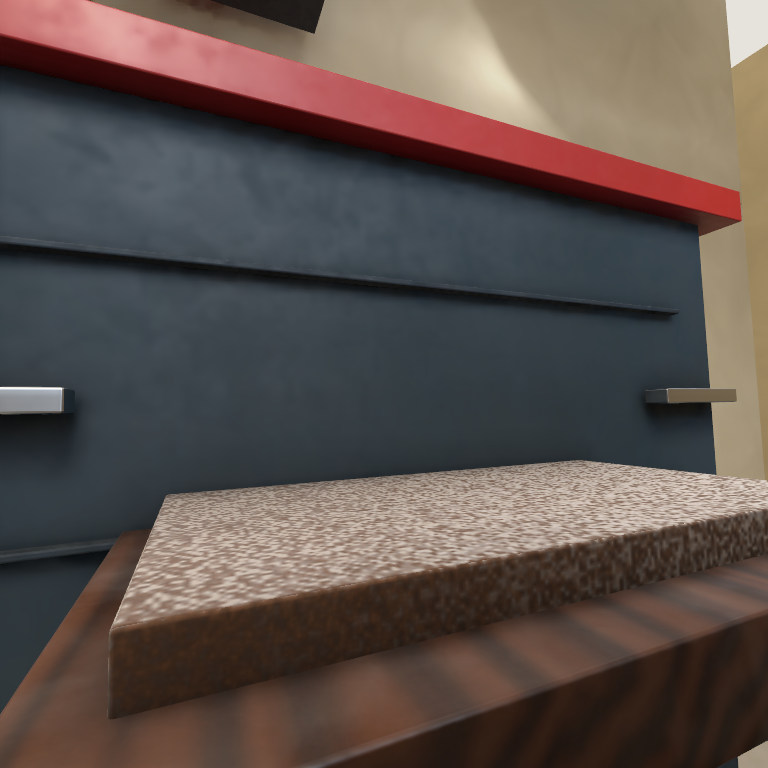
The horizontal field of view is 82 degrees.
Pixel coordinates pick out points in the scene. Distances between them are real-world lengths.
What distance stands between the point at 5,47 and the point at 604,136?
2353mm

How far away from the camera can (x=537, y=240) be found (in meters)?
0.516

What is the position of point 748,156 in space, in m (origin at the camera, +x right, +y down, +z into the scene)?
(2.725, -1.701, 3.269)

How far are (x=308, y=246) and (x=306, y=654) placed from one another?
13.46 inches

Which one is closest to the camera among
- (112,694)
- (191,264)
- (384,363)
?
(112,694)

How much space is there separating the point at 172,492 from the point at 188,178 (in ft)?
0.855

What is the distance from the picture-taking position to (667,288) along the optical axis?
60.1 cm

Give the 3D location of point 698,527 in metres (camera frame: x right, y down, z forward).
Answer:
(0.164, 0.075, 0.228)

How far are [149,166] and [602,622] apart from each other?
1.415ft

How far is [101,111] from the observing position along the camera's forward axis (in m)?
0.347

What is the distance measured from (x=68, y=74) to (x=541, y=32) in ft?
7.458

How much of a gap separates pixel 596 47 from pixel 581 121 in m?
0.416

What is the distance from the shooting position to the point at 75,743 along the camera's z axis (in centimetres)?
11.5

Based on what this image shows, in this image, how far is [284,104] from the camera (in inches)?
14.78

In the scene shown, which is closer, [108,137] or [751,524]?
[751,524]

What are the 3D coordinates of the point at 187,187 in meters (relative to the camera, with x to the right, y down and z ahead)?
(-0.165, -0.165, 0.368)

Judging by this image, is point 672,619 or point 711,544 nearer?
point 672,619

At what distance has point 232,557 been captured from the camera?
7.34 inches

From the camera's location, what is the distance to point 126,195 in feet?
1.148

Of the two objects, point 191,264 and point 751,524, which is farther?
point 191,264

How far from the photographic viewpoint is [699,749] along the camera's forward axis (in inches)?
6.24

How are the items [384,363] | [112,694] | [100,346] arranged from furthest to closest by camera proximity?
[384,363] > [100,346] > [112,694]

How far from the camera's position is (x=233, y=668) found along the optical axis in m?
0.137
